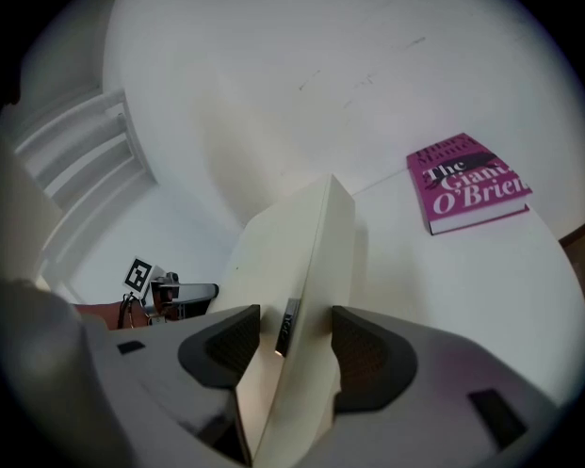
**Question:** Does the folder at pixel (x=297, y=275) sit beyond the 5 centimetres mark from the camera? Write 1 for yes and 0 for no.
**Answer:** 1

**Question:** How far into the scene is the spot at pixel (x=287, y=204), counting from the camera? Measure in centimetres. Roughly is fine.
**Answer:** 15 centimetres

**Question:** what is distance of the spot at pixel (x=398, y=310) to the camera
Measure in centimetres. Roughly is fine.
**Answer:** 14 centimetres

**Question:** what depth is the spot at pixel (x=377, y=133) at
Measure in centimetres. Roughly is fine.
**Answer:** 27 centimetres

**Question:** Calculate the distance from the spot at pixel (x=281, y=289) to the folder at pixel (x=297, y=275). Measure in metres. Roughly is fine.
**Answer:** 0.02 metres

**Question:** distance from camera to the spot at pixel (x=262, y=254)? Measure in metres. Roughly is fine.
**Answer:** 0.14 metres

